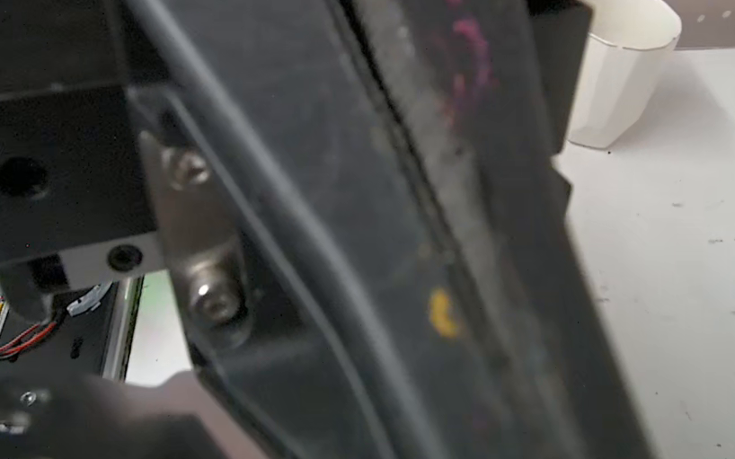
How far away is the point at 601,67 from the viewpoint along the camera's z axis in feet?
1.58

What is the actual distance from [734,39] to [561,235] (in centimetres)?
82.9

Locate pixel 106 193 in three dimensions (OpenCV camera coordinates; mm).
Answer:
(-38, -5, 87)

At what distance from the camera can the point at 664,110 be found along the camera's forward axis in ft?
1.93

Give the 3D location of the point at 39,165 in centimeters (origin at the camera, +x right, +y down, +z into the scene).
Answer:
(-4.5, -0.8, 8.1)

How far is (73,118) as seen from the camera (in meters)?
0.08

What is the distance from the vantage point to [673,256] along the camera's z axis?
48.3 cm

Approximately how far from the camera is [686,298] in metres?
0.46

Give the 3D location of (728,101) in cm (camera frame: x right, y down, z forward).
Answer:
(35.4, -11.9, 59.8)

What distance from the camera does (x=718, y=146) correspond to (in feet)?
1.84

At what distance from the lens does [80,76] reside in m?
0.07

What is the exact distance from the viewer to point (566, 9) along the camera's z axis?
98mm

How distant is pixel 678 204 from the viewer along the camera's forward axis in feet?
1.69
